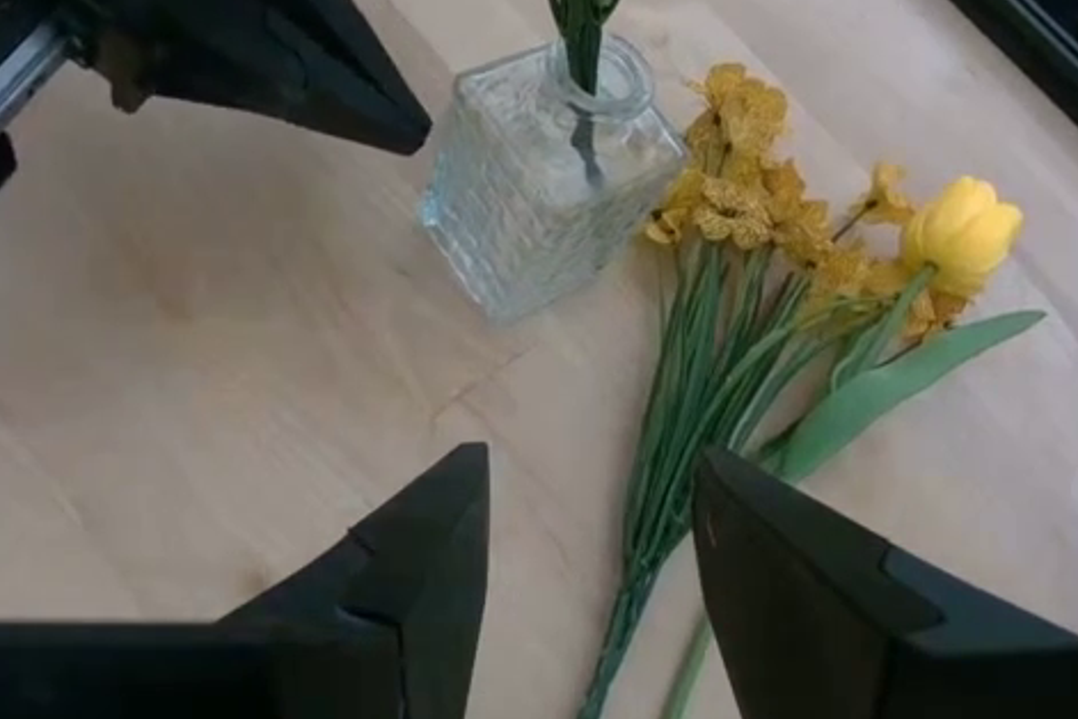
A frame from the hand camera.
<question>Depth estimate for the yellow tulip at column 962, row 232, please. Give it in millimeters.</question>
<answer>Around 282 millimeters.</answer>
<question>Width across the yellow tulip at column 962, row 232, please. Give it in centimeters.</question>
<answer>Around 3.5 centimeters.</answer>
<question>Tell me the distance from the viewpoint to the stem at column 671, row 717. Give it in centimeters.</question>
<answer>Around 22.2 centimeters.</answer>
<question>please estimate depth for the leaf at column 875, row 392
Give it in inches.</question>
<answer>Around 10.2 inches.</answer>
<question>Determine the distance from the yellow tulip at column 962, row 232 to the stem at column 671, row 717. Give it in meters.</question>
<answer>Around 0.208 meters.</answer>
